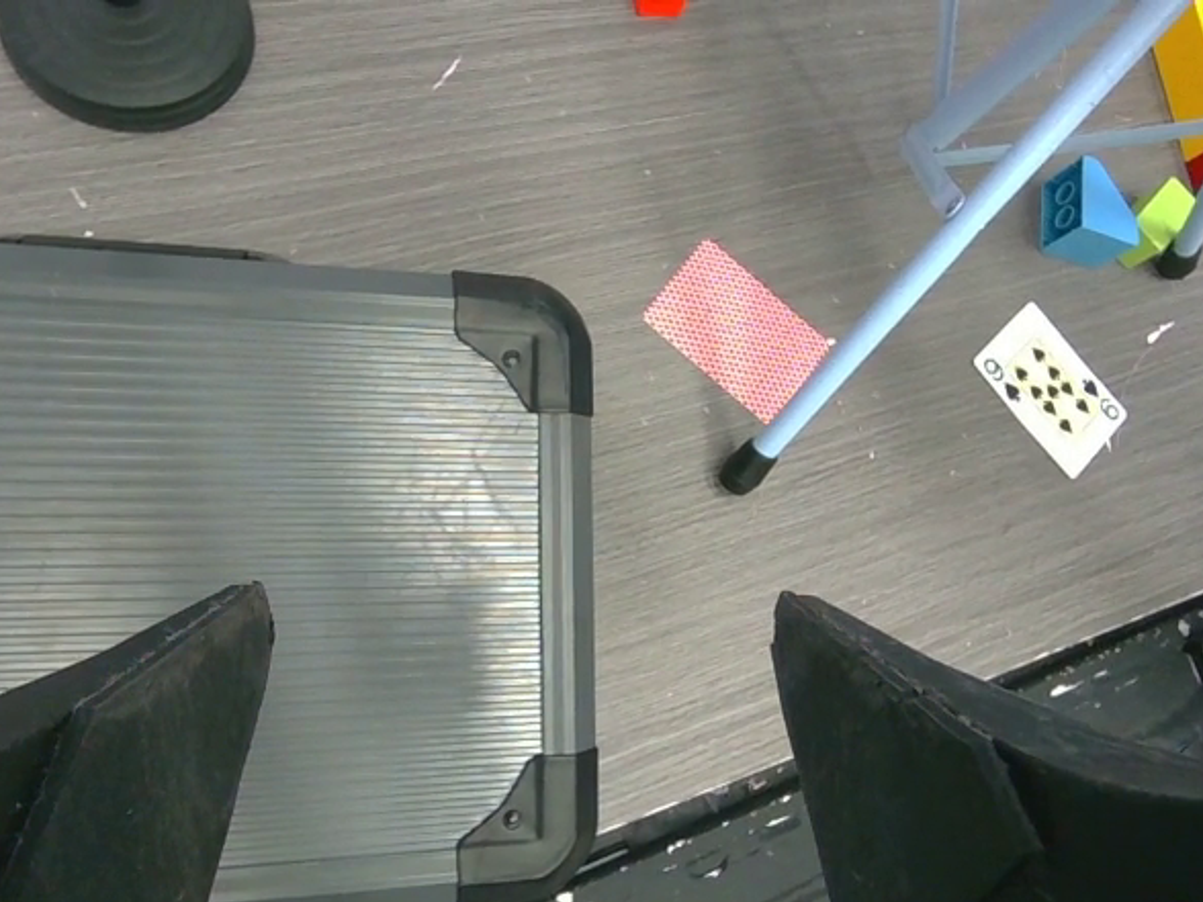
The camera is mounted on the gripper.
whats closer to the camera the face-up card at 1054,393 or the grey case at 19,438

grey case

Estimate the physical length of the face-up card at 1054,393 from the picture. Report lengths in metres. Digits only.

0.087

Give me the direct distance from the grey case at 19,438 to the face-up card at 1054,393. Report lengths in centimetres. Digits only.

51.4

